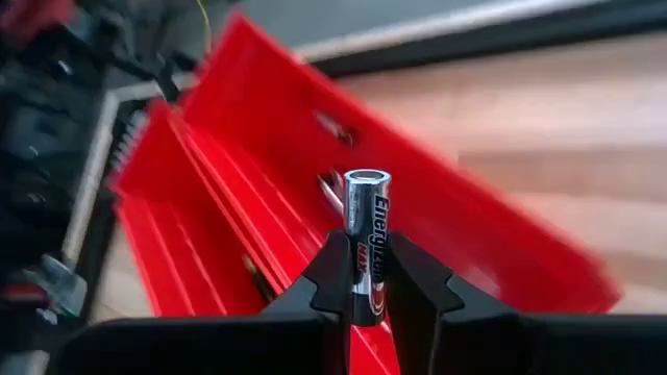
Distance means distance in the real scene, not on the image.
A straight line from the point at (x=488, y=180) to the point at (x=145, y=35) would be 340.5 cm long.
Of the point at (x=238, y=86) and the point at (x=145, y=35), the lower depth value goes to the point at (x=238, y=86).
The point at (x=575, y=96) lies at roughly 20.7 cm from the camera.
